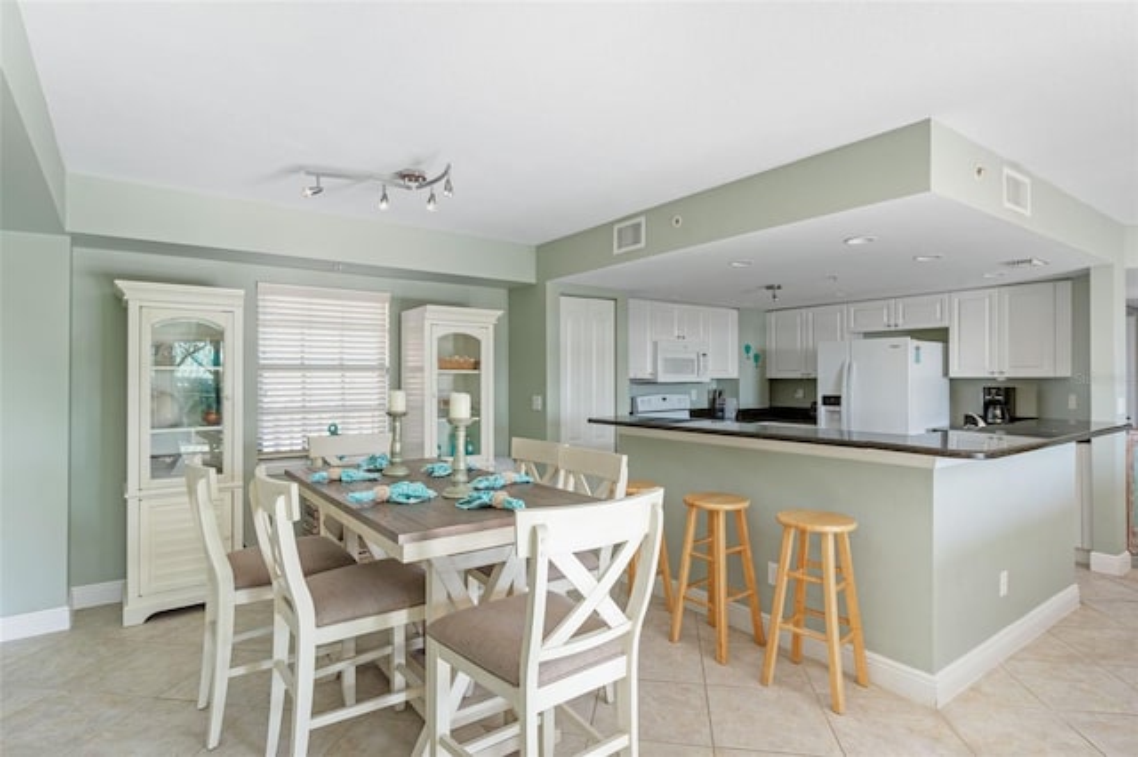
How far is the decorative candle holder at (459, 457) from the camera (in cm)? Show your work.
Opposite edges: (463, 417), (456, 500)
Actual span ≈ 32.7 cm
Apparent span = √((463 - 456)² + (500 - 417)²) = 83 px
Focal length ≈ 600 px
Depth = focal length · actual span / apparent span = 600 · 32.7 / 83 = 236.4 cm
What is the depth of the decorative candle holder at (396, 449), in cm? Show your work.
Opposite edges: (396, 413), (396, 478)
Actual span ≈ 29.4 cm
Apparent span = 478 - 413 = 65 px
Depth = focal length · actual span / apparent span = 600 · 29.4 / 65 = 271.4 cm
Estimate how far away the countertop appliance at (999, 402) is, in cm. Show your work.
Opposite edges: (998, 385), (998, 424)
Actual span ≈ 33.3 cm
Apparent span = 424 - 385 = 39 px
Depth = focal length · actual span / apparent span = 600 · 33.3 / 39 = 512.3 cm
